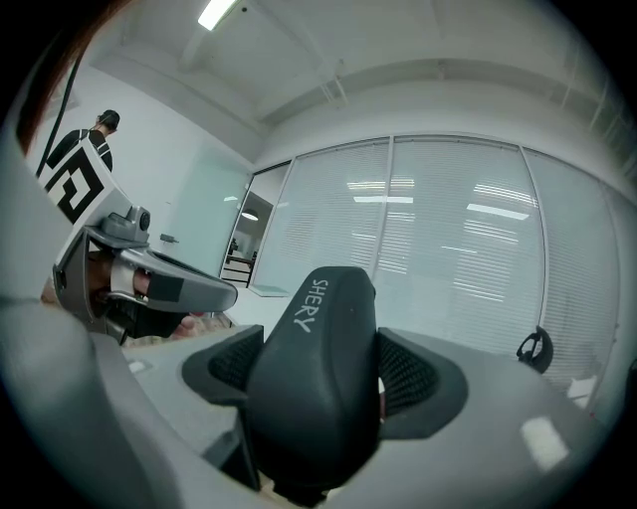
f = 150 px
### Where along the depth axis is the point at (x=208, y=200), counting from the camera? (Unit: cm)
It's 173 centimeters away.

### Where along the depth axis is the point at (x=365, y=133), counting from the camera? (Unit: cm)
It's 121 centimeters away.

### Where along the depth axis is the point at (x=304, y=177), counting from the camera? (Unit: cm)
It's 148 centimeters away.

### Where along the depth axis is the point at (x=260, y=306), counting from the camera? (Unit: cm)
It's 72 centimeters away.

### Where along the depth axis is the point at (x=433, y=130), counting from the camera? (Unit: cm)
It's 85 centimeters away.

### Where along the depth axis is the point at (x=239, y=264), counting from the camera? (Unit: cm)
It's 282 centimeters away.

